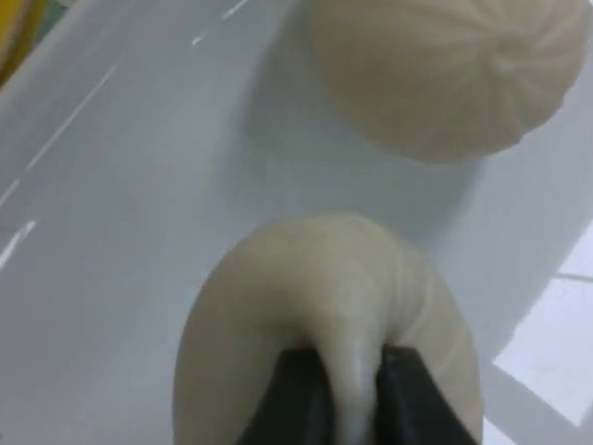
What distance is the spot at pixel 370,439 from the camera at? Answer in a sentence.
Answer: The spot at pixel 370,439 is at a depth of 99 mm.
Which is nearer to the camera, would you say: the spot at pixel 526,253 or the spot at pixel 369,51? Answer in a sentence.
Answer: In the comparison between the spot at pixel 526,253 and the spot at pixel 369,51, the closer to the camera is the spot at pixel 369,51.
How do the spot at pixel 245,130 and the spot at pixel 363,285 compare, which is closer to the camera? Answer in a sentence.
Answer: In this photo, of the spot at pixel 245,130 and the spot at pixel 363,285, the one closer to the camera is the spot at pixel 363,285.
